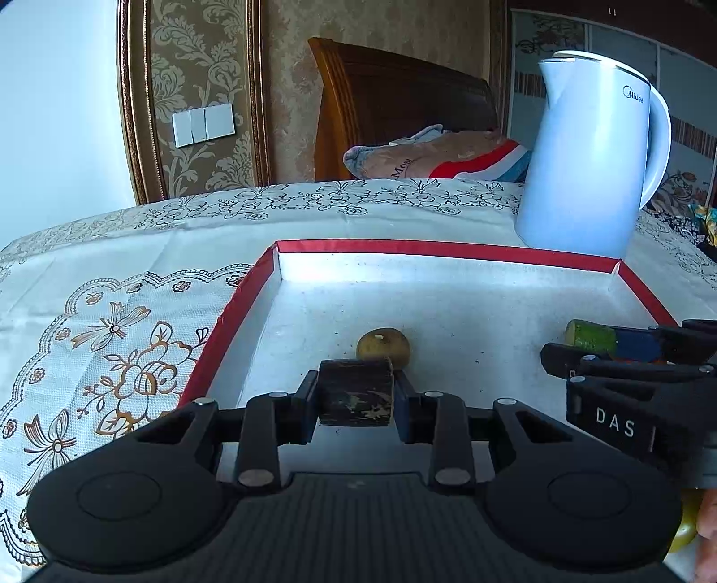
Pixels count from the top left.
**Question:** What's the camera depth reading for the surface at <596, 250>, in cm? Format: JSON
**Answer:** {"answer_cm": 29.0}

**Question:** Find a tall white kettle and give the pixel. Format: JSON
**Answer:** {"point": [587, 151]}

**Question:** Locate the small round brown fruit with one point. Format: JSON
**Answer:** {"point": [382, 346]}

**Question:** What distance is there between the red-rimmed white tray seen at <447, 248> and the surface at <598, 303>, in cm? Format: JSON
**Answer:** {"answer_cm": 14.9}

